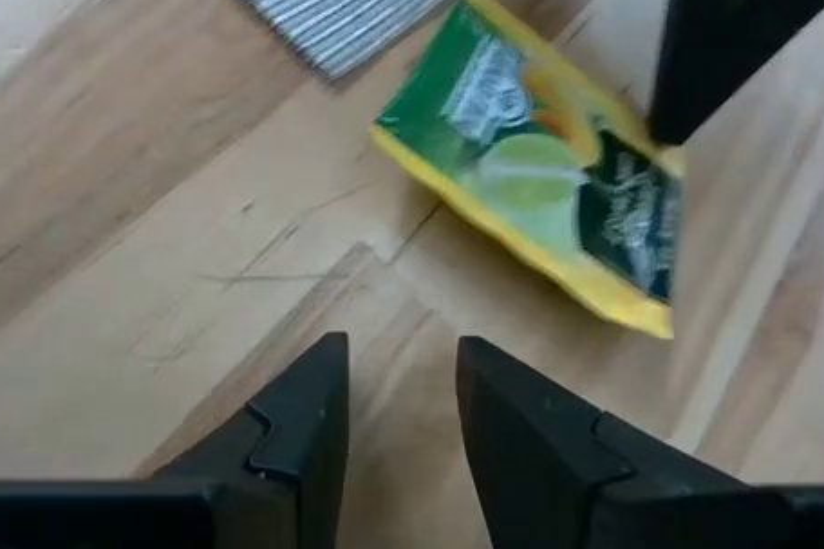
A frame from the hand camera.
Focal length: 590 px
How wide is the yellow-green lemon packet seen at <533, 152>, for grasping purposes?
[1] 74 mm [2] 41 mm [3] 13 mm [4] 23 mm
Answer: [1] 74 mm
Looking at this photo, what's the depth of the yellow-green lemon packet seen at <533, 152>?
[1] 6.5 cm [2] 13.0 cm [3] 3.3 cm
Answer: [2] 13.0 cm
